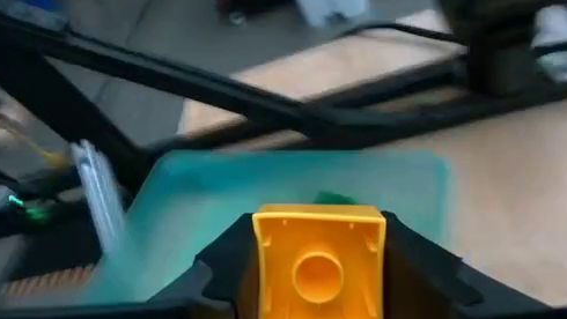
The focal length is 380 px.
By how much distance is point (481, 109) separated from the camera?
0.307 metres

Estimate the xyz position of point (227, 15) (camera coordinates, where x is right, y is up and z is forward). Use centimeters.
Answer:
(-33.6, 86.3, 225.1)

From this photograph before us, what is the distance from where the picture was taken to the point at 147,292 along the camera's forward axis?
1.091 ft

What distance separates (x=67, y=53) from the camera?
0.269 meters

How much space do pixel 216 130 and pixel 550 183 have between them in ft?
0.973

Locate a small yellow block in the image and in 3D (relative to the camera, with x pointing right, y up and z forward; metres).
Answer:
(318, 274), at (0.009, -0.029, 0.093)

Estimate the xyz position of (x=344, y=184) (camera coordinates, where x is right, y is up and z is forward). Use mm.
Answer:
(49, -20, 302)

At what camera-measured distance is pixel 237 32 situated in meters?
2.166

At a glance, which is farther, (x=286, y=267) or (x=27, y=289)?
(x=27, y=289)

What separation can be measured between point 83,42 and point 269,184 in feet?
0.600

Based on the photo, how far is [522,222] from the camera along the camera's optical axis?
25.2 centimetres

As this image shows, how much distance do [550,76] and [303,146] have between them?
20.7cm

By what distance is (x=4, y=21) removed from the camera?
254 mm

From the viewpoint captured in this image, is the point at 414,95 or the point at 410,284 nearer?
the point at 410,284

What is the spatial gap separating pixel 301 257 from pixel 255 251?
15mm

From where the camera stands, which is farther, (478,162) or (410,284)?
(478,162)

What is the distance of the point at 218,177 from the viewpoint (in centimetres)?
35.7

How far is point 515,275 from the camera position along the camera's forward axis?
0.235 m
